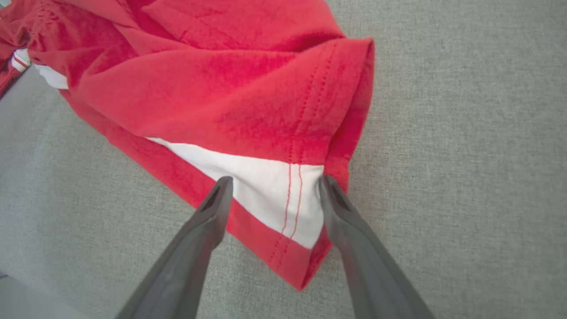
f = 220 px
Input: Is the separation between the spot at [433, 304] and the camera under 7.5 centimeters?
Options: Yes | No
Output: No
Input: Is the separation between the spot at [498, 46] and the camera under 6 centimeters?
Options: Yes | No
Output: No
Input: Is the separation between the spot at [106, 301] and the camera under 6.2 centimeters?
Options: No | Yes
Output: No
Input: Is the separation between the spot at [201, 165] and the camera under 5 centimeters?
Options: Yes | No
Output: No
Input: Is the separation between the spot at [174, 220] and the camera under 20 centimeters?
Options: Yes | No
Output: Yes
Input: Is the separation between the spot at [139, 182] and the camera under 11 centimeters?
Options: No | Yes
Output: No
